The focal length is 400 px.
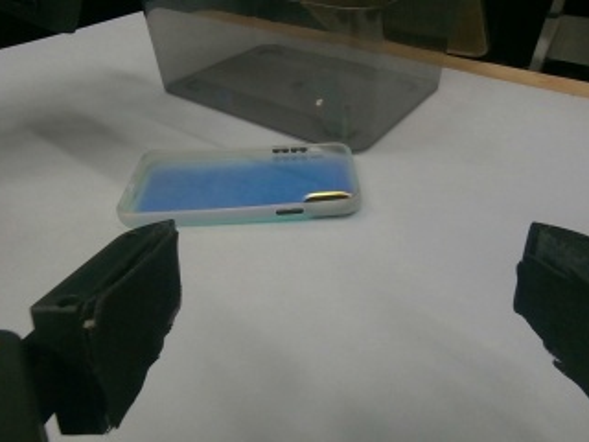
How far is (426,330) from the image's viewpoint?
0.591 feet

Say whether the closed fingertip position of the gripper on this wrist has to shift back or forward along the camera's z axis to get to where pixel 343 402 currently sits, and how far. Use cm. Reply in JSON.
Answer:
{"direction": "forward", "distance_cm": 4.6}

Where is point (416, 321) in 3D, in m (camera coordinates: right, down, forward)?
(0.057, 0.047, 0.184)

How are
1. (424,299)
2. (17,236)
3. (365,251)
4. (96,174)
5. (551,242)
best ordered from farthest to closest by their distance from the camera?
1. (96,174)
2. (17,236)
3. (365,251)
4. (424,299)
5. (551,242)

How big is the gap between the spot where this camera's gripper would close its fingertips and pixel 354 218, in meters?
0.131

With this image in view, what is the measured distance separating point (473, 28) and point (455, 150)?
0.689 ft

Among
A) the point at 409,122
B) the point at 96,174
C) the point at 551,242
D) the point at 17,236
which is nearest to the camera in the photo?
the point at 551,242

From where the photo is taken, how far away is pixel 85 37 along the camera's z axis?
534mm

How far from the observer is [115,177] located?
0.283 m

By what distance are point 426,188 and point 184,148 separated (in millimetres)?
181

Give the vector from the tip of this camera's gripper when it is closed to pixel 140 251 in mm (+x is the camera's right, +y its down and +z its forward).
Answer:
(-42, 0, -34)

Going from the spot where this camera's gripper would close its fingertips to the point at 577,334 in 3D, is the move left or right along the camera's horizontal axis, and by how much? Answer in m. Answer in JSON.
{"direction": "right", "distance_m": 0.040}

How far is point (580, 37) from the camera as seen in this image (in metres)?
1.345

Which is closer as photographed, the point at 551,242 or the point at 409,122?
the point at 551,242

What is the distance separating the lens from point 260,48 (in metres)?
0.283

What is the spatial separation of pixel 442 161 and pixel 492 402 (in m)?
0.173

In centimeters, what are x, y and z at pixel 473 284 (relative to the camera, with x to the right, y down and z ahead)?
(9.0, 3.2, 19.8)

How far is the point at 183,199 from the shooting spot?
0.852 ft

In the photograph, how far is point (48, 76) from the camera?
433 millimetres

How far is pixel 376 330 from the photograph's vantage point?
0.182 m

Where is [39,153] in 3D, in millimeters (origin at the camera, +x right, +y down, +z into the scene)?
(-196, -52, 311)

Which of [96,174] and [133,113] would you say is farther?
[133,113]

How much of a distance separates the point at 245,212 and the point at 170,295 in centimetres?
16.0

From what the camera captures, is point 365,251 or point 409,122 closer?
point 365,251

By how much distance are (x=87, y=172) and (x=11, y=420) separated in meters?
0.273

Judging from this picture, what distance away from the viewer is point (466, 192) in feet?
0.831
